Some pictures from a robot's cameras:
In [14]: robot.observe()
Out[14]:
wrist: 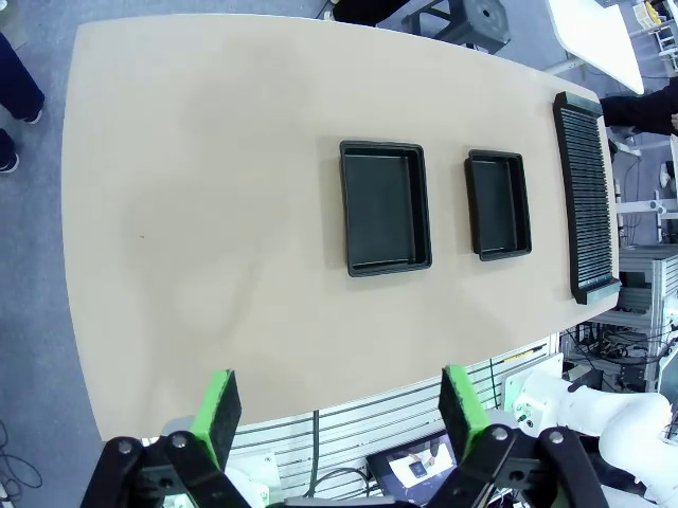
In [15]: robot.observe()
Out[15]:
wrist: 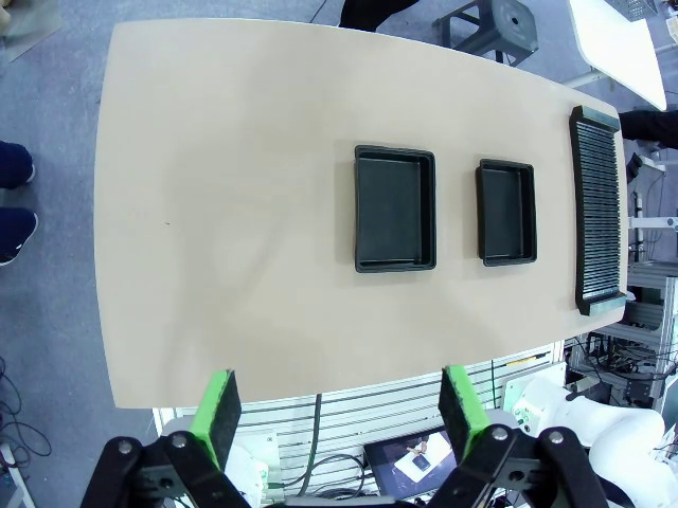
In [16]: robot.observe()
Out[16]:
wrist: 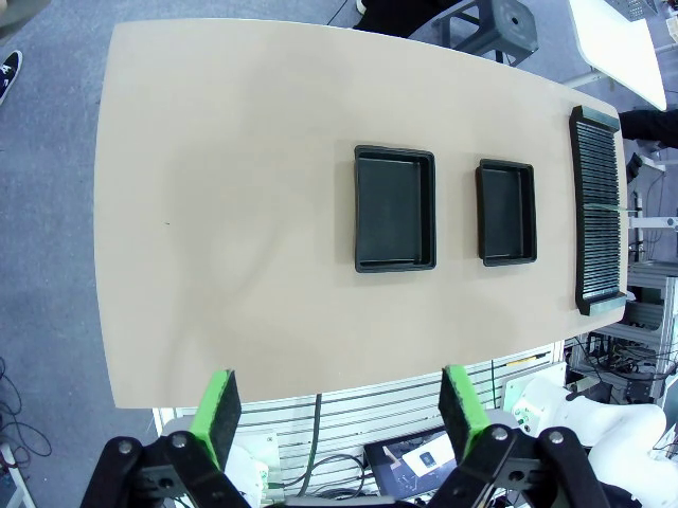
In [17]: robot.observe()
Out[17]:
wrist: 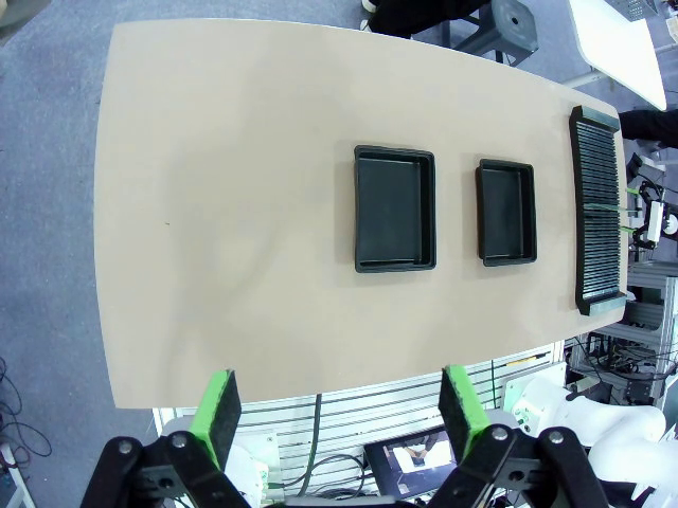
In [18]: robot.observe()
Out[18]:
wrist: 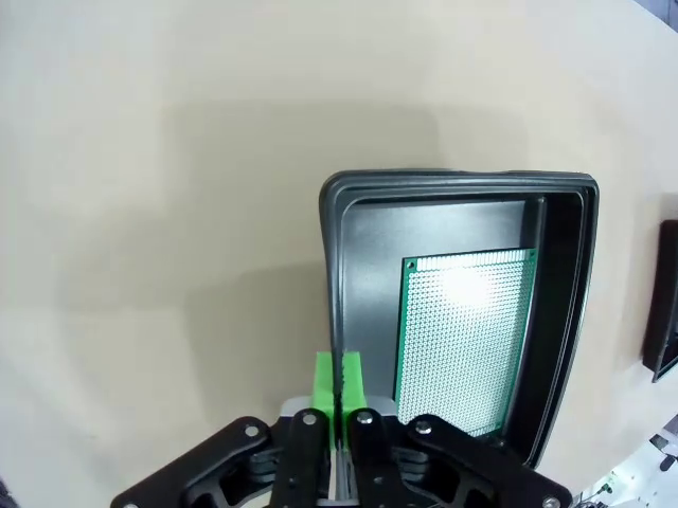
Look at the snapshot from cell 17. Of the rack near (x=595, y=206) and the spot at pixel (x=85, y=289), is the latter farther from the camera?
yes
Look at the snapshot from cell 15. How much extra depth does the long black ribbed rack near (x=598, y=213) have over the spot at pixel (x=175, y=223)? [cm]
25.2 cm
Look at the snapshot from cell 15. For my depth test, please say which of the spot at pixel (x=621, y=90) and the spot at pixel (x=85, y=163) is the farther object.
the spot at pixel (x=621, y=90)
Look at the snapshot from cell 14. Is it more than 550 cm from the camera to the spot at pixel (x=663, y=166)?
no
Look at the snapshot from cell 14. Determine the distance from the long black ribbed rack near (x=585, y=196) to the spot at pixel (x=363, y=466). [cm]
77.9 cm
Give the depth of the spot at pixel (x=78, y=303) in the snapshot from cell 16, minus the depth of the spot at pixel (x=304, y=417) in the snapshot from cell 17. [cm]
46.0 cm
